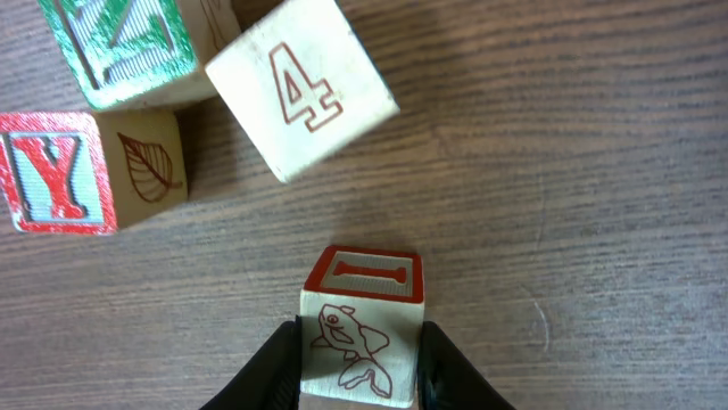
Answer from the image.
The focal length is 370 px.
Question: Gripper needs to face the green-print cube @ (x=140, y=44). What's the shift across and up/down?
a) 2 inches right; 3 inches down b) 2 inches left; 3 inches up c) 2 inches left; 3 inches down d) 2 inches right; 3 inches up
Answer: b

